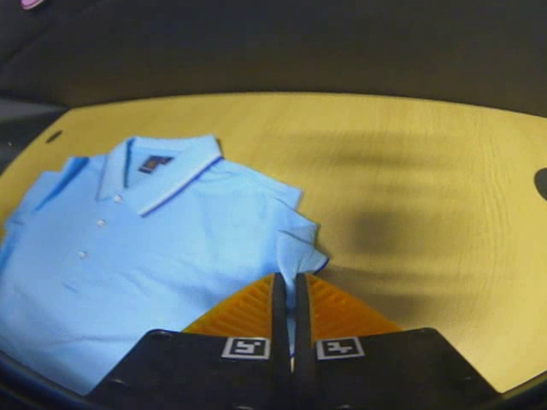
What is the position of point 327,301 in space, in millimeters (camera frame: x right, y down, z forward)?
(25, 53, 114)

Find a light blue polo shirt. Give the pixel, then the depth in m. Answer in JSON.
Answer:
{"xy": [124, 249], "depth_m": 0.223}

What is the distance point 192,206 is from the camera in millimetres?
238

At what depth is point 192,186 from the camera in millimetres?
251

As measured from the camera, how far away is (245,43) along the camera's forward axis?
239 mm

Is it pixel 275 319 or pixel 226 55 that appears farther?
pixel 226 55

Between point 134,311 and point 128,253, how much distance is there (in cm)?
6.7

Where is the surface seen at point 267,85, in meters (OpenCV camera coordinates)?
(-0.010, -0.183, 0.318)

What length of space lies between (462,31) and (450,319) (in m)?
0.293

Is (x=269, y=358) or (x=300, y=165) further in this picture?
(x=300, y=165)

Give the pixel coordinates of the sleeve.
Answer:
(300,245)

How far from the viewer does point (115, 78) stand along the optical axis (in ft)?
1.087

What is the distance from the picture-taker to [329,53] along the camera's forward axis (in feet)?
0.764

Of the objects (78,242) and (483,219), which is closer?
(483,219)

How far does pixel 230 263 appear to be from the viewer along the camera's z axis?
7.84 inches

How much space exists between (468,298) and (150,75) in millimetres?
504

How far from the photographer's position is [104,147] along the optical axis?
0.341 m

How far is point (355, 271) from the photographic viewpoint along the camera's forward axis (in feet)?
0.594

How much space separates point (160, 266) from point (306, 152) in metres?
0.188

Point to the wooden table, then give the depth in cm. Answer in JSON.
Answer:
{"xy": [449, 198], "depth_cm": 19.5}
